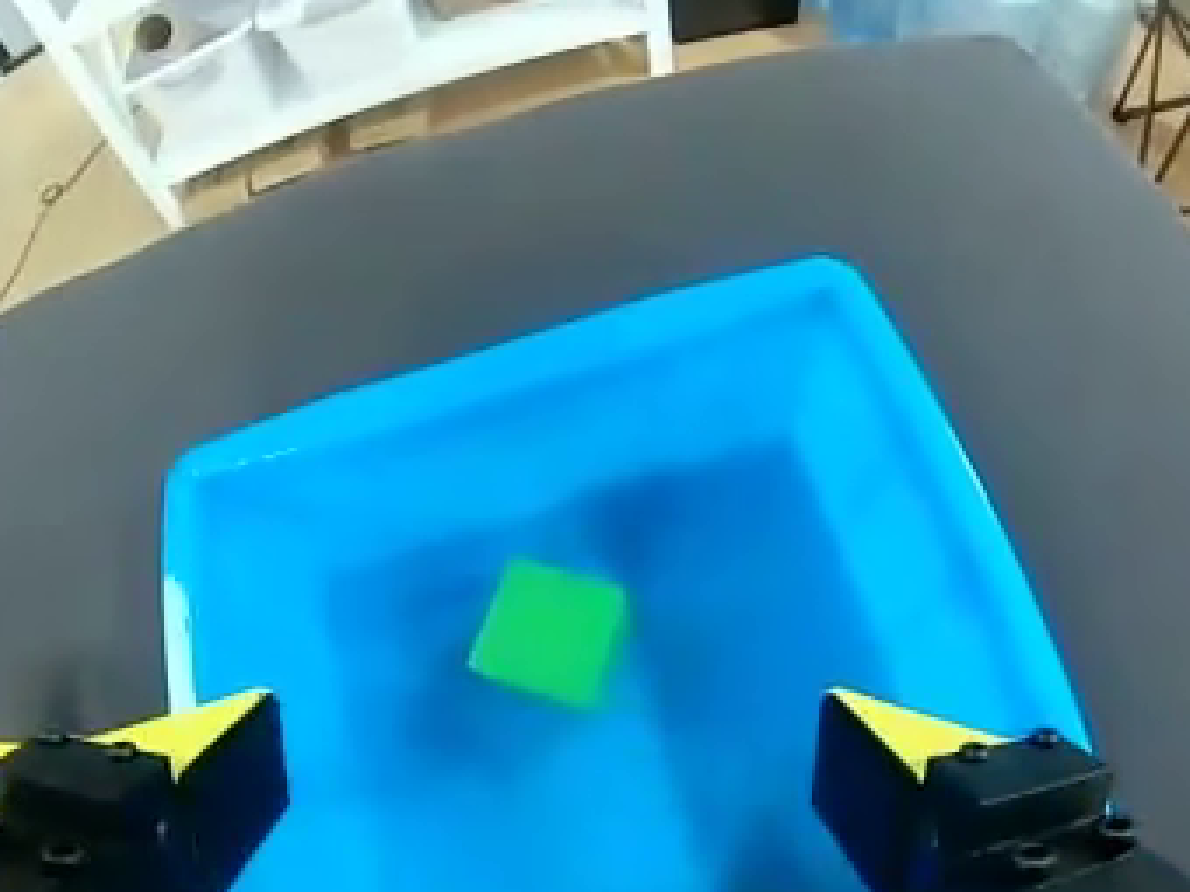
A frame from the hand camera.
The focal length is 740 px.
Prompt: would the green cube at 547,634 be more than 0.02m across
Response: yes

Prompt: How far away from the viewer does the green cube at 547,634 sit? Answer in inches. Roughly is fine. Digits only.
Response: 7

